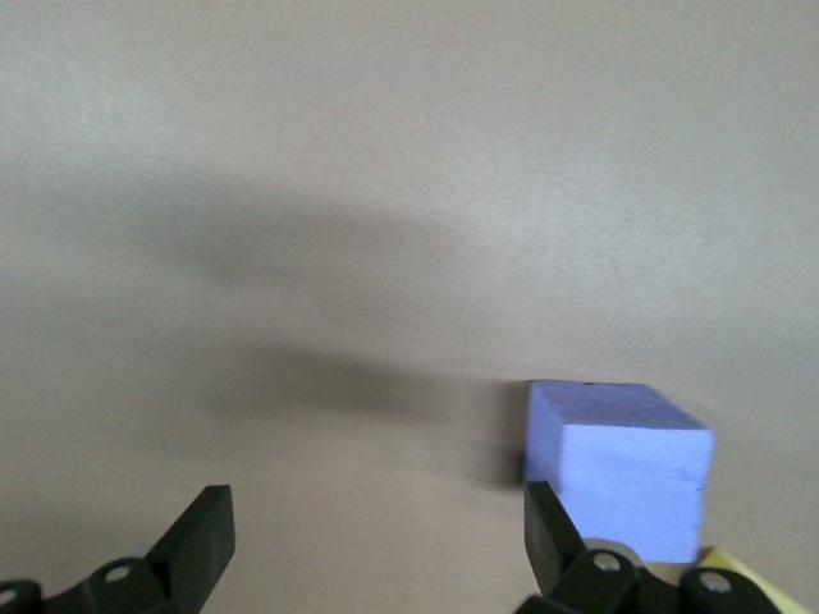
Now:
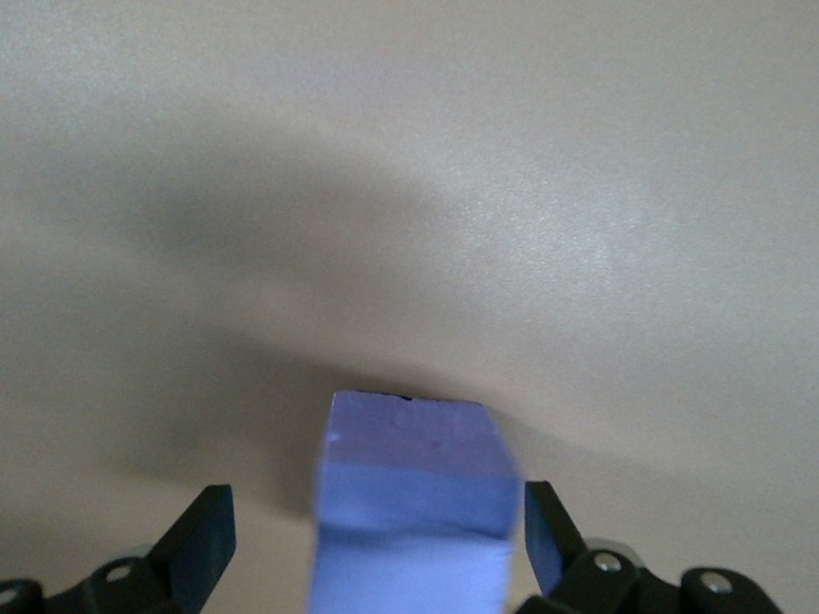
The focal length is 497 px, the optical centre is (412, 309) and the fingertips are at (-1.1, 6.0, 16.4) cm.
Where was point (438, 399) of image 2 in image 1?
[611, 383]
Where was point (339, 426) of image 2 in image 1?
[557, 402]
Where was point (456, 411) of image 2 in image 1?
[630, 390]
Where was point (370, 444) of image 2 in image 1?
[590, 412]
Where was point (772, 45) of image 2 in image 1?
out of view
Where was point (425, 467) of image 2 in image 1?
[640, 425]
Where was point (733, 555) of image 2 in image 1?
out of view
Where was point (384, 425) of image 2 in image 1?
[588, 401]
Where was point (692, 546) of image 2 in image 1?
out of view
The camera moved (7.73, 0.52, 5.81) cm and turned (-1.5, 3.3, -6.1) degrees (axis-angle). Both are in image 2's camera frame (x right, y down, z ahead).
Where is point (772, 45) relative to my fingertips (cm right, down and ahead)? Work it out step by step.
Same point in image 1: out of view, so can't triangulate
Depth: about 17.0 cm
Right of the camera = (x - centre x) * depth / focal length = (772 - 412) * 17.0 / 497 = 12.3 cm
Down from the camera = (y - centre y) * depth / focal length = (45 - 309) * 17.0 / 497 = -9.0 cm
Offset = (right, down, depth) - fingertips = (12.3, -9.0, 17.0) - (-1.1, 6.0, 16.4) = (13.4, -15.0, 0.6) cm
Between the fingers? no
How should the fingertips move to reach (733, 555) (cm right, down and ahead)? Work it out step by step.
Same point in image 1: out of view, so can't triangulate
Depth: about 20.9 cm
Right of the camera: about 13.7 cm
Down from the camera: about 10.5 cm
Offset = (right, down, depth) - fingertips = (13.7, 10.5, 20.9) - (-1.1, 6.0, 16.4) = (14.8, 4.5, 4.5) cm
Between the fingers? no
